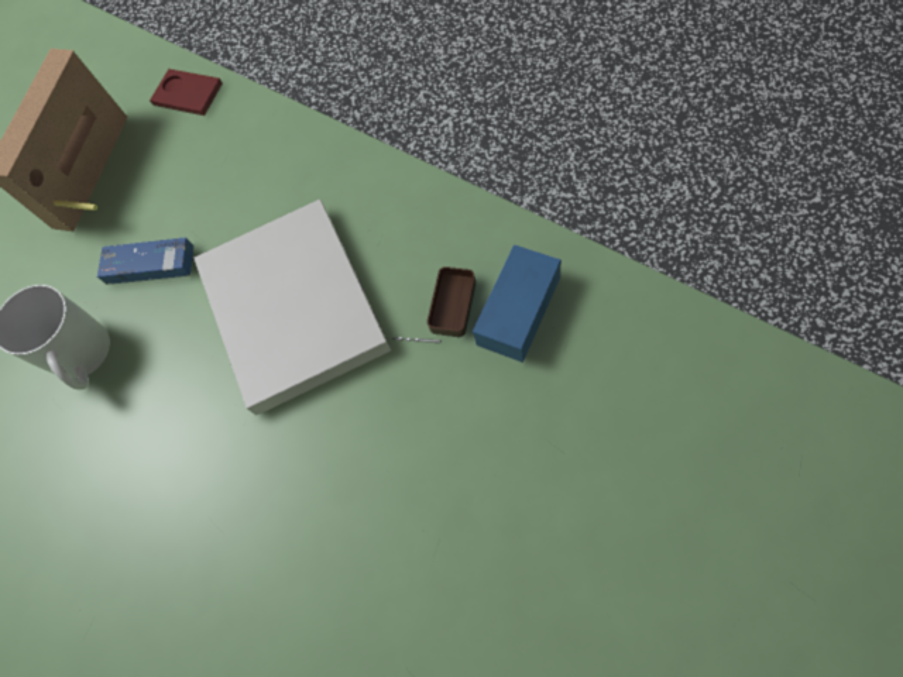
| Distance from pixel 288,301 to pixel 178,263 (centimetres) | 15 |
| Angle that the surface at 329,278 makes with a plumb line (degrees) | 90 |
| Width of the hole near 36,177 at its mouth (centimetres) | 2 |
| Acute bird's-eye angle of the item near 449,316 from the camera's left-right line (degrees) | 79 |
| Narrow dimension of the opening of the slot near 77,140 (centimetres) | 2 |
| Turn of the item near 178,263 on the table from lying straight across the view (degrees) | 2 |
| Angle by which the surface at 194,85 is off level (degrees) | 0 |
